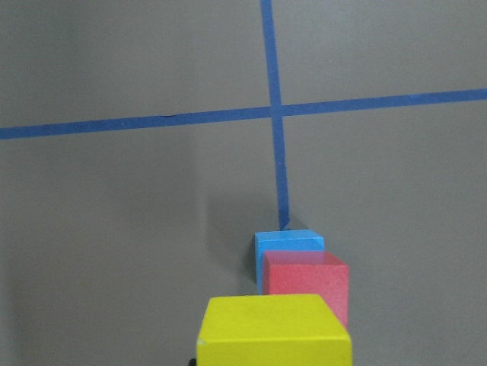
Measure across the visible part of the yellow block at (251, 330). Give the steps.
Real span ~ 5.3 cm
Endpoints: (201, 330), (345, 330)
Apparent span = 345 - 201 = 144 px
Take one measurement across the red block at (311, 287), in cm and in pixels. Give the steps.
Real span ~ 5.5 cm
Endpoints: (262, 286), (347, 289)
Apparent span = sqrt((347 - 262)**2 + (289 - 286)**2) = 85 px
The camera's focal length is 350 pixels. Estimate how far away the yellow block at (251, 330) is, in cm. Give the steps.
Distance from the camera = focal length * real span / apparent span = 350 * 5.3 / 144 = 12.9 cm
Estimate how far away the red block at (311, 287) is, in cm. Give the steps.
Distance from the camera = focal length * real span / apparent span = 350 * 5.5 / 85 = 22.6 cm
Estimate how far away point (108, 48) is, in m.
0.31
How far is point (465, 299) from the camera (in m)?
0.32
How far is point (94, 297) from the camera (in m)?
0.31
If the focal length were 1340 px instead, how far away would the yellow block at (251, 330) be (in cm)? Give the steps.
Distance from the camera = focal length * real span / apparent span = 1340 * 5.3 / 144 = 49.3 cm
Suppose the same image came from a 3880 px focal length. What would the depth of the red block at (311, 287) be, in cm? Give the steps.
Distance from the camera = focal length * real span / apparent span = 3880 * 5.5 / 85 = 251.1 cm
